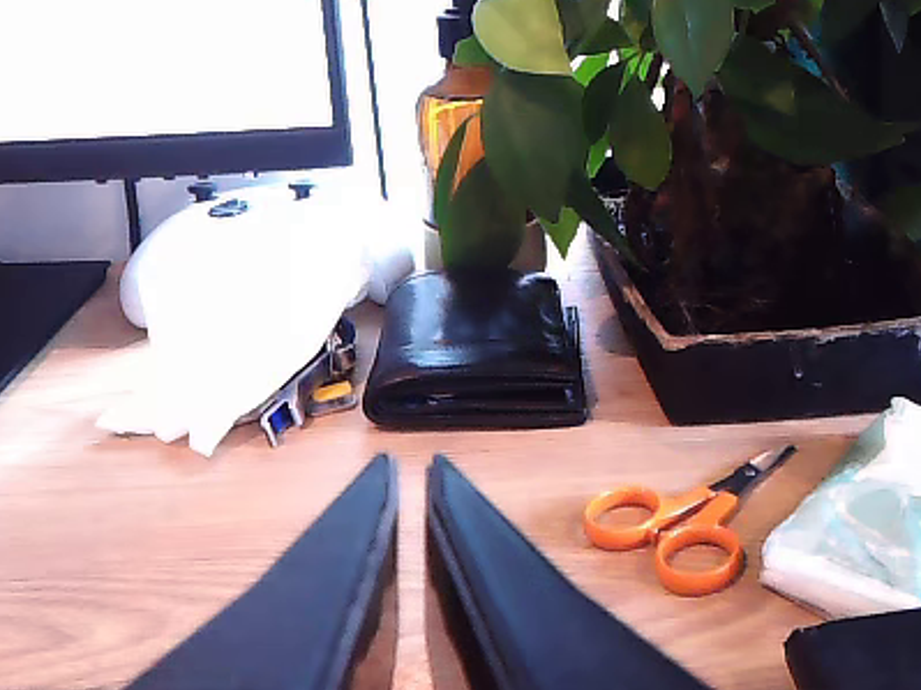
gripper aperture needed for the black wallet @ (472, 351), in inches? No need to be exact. About 3 in across.
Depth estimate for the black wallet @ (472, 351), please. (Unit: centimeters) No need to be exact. About 45 cm from the camera.
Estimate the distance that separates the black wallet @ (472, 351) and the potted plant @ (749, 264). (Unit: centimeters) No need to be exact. It's about 14 cm.
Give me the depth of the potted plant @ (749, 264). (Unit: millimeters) The potted plant @ (749, 264) sits about 482 mm away.
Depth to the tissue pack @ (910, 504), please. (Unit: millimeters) Looks like 318 mm.
